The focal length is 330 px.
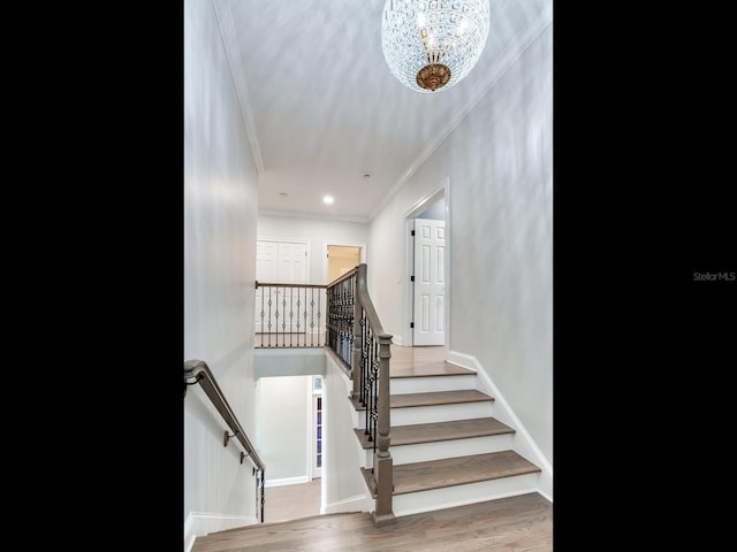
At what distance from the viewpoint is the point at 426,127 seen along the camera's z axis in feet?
11.3

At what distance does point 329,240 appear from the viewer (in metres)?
6.75

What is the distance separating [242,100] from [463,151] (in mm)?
2060

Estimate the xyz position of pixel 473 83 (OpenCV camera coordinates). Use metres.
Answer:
(0.88, -1.61, 2.75)

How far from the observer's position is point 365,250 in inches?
273

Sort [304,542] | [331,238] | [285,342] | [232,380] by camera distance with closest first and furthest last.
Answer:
[304,542] → [232,380] → [285,342] → [331,238]

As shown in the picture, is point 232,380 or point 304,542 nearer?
point 304,542

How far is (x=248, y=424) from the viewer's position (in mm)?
3355

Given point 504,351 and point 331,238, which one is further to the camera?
point 331,238

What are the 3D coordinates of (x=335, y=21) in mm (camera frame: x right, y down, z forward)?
(-212, -1644, 2129)

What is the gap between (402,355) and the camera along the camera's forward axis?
3891 millimetres

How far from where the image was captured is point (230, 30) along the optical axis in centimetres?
215

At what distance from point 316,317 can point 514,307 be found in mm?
5046

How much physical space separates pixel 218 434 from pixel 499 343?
2072mm

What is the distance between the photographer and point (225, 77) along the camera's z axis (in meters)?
2.28

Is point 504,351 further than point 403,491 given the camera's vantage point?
Yes

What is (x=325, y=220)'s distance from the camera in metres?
6.74

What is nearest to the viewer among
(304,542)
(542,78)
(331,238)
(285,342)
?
(304,542)

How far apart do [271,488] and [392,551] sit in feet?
23.0

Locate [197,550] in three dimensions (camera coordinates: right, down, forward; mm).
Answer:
(-791, 1271, 1528)

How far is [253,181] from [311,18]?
2.15 m

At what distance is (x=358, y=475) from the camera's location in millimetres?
2555

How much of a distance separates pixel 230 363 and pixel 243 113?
87.7 inches
